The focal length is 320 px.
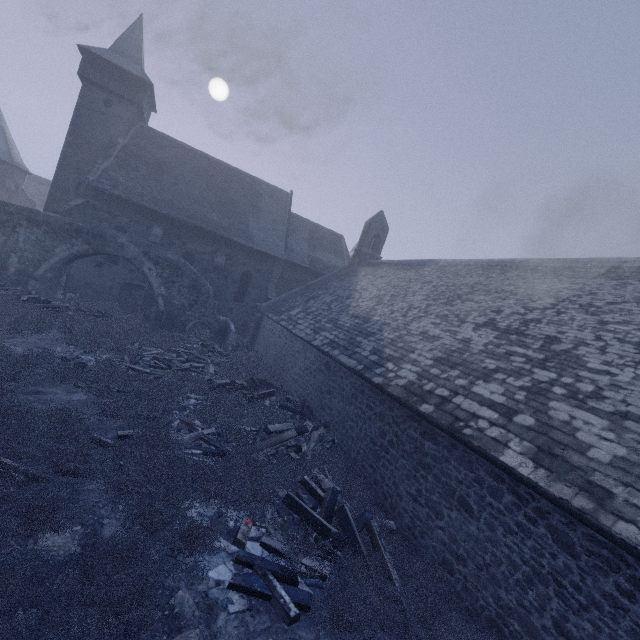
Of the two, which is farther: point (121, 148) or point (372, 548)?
point (121, 148)

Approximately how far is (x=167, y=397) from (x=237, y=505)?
193 inches

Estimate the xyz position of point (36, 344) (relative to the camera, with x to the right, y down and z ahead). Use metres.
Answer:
(-9.95, 0.86, 11.23)

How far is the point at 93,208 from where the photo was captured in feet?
66.3

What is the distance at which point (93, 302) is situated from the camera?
811 inches

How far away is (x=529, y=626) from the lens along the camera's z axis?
4758 mm

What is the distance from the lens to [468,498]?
6.11 meters

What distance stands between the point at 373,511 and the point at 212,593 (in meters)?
4.15

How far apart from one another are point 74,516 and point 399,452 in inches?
258

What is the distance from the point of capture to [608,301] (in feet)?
29.2

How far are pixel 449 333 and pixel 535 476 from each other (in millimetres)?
5541

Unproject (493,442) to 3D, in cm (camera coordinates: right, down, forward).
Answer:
(324, 229, 597)

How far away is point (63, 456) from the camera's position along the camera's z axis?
228 inches

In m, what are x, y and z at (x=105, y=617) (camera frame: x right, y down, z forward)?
(-2.50, 3.47, 3.73)

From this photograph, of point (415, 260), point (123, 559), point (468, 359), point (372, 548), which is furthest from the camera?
point (415, 260)

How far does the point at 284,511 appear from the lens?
261 inches

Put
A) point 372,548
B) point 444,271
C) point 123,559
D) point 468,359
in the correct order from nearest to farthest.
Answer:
point 123,559, point 372,548, point 468,359, point 444,271

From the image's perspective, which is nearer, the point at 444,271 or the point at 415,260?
the point at 444,271

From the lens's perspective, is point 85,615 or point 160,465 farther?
point 160,465

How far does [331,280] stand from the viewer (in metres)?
23.4

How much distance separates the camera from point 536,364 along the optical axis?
7.50 meters

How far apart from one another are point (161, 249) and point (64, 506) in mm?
15600

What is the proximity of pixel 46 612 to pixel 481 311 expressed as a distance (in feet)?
38.7
